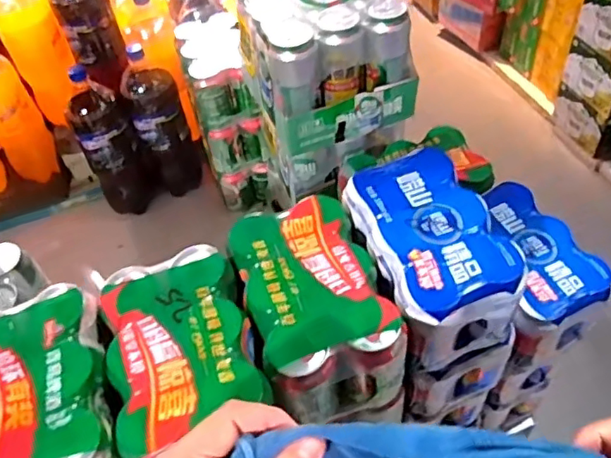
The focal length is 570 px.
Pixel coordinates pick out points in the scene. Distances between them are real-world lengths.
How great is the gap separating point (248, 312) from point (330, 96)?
370 mm

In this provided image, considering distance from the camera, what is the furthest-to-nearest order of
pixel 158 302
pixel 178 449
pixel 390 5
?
1. pixel 390 5
2. pixel 158 302
3. pixel 178 449

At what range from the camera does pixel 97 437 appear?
458 mm

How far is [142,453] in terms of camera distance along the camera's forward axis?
44.6cm

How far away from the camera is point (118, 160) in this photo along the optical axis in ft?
3.770

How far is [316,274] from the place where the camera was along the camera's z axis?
1.745 feet

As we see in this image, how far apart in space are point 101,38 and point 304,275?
82.1 centimetres

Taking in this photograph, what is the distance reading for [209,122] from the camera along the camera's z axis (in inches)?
41.12

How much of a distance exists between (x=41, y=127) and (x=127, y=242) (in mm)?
318

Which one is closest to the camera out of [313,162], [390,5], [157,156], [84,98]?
[390,5]

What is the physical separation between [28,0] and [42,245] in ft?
1.652

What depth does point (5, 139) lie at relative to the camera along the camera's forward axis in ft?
3.967

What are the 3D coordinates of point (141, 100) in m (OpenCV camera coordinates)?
(-0.313, -0.246, 1.076)

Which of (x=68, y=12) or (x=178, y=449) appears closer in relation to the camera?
(x=178, y=449)

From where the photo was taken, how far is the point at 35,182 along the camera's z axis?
50.44 inches

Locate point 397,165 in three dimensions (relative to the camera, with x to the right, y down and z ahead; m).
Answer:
(0.098, -0.068, 0.605)

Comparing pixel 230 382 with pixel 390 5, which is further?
pixel 390 5

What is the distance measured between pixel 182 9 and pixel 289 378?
0.902m

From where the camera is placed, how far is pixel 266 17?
0.736 metres

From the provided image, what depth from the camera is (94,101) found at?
3.474 feet

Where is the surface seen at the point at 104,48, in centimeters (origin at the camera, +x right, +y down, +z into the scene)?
(-39.9, -36.0, 111.9)

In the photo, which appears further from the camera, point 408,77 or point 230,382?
point 408,77

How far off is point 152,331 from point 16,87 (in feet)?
2.875
